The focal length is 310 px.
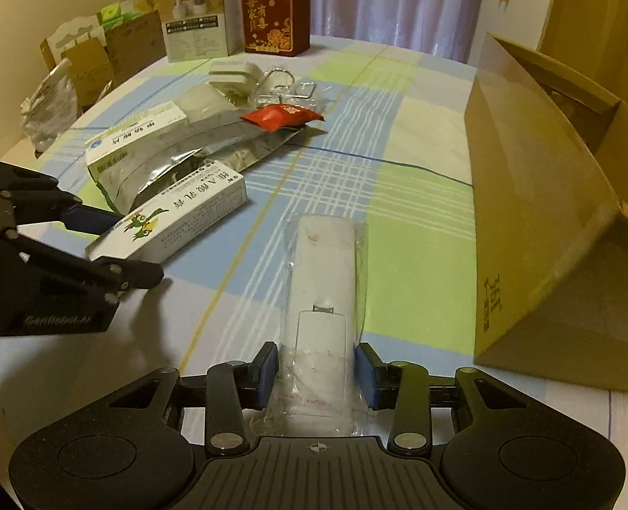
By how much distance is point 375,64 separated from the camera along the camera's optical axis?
44.9cm

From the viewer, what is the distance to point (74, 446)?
0.039 metres

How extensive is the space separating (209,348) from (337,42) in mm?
613

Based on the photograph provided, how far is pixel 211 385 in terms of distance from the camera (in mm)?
83

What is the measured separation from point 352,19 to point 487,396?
155.3 centimetres

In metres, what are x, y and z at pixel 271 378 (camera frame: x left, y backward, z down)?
(0.017, -0.113, 0.047)

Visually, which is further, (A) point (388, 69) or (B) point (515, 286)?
(A) point (388, 69)

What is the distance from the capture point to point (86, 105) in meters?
0.874

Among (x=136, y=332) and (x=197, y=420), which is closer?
(x=197, y=420)

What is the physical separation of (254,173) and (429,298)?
0.174 metres

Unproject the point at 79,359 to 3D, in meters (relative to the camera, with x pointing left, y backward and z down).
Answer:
(0.155, -0.155, 0.065)

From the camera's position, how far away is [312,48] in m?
0.499

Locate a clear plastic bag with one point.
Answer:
[321,287]

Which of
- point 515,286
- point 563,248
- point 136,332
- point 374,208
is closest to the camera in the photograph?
point 563,248

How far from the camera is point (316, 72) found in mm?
413

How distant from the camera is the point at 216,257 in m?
0.206

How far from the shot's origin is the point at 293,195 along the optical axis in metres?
0.245

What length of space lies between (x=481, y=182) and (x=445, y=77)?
1.081ft
